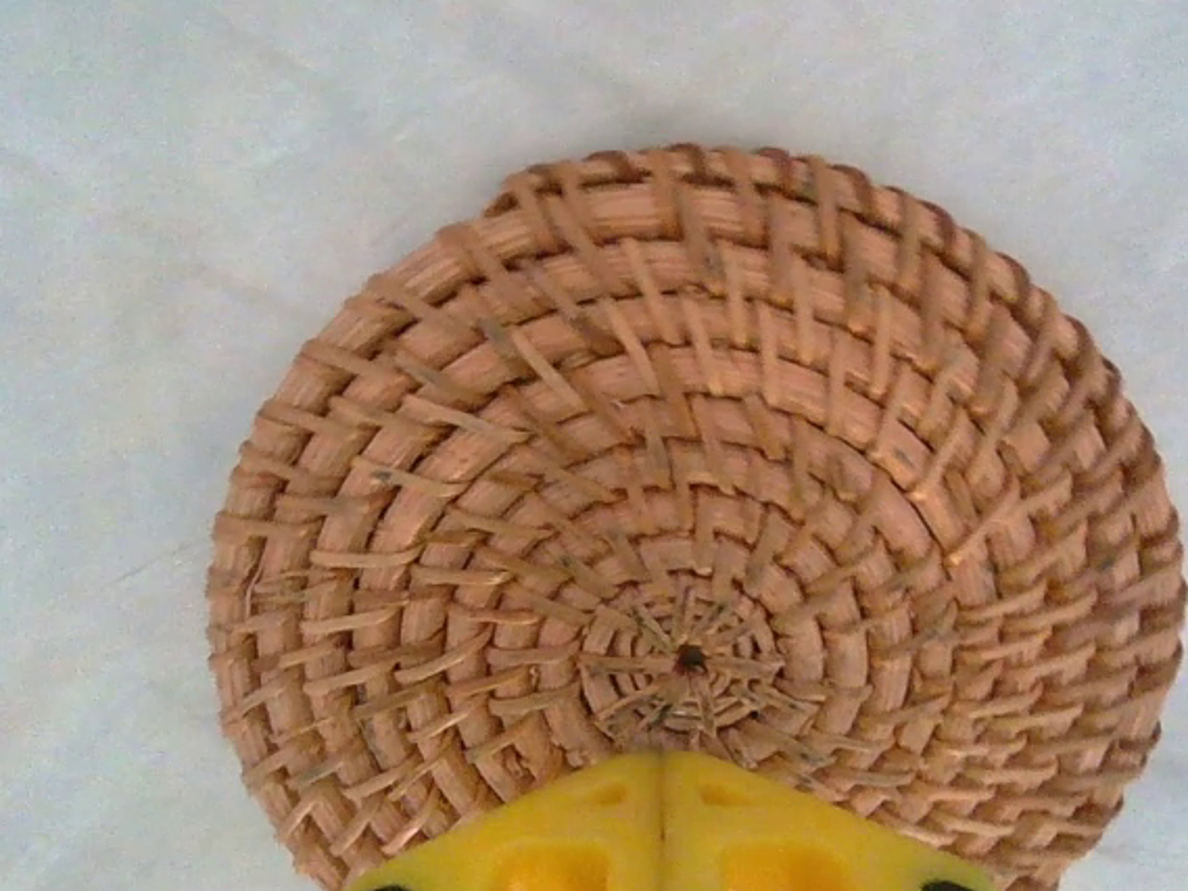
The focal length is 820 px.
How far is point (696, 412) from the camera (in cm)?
8.0
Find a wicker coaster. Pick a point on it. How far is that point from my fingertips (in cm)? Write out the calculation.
Where the fingertips would meet: at (663, 796), depth ≈ 9.3 cm
Wicker coaster: at (706, 453), depth ≈ 8.0 cm
Forward = object depth − fingertip depth = 8.0 − 9.3 = -1.3 cm
Right of the fingertips ≈ 0.4 cm
Down from the fingertips ≈ -3.8 cm
Distance = √(forward² + right² + down²) = √((-1.3)² + 0.4² + (-3.8)²) = 4.0 cm
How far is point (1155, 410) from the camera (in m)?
0.088
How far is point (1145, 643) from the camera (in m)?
0.087
